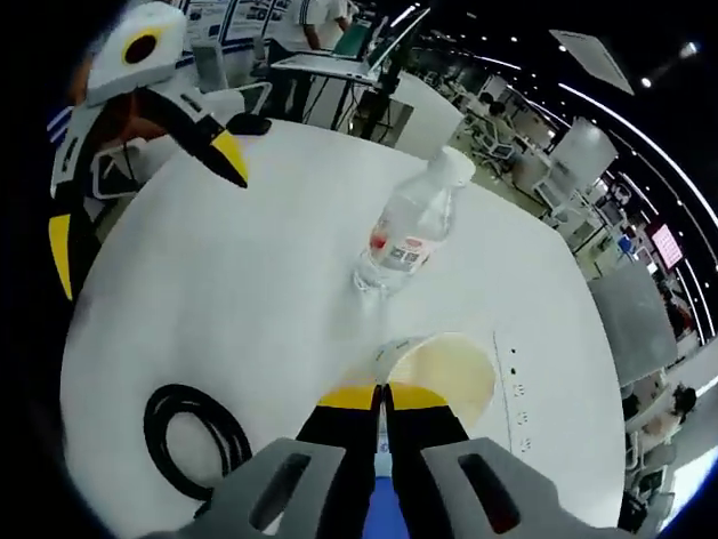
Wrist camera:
Please tell me the depth of point (393, 295) as seen from the camera.
A. 0.031 meters
B. 0.065 meters
C. 0.290 meters
D. 0.137 meters
Answer:
C
Distance of the white power strip at (515, 386) from camera < 0.5 meters?
A. Yes
B. No
Answer:
A
Camera-to-point (344, 241) range?
A. 0.066 meters
B. 0.030 meters
C. 0.145 meters
D. 0.318 meters
Answer:
D
Need the closer of point (452, 312) and point (467, 258) to the camera.
A. point (452, 312)
B. point (467, 258)
Answer:
A
Report the depth value at point (232, 263).
A. 0.249 meters
B. 0.904 meters
C. 0.588 meters
D. 0.383 meters
Answer:
A
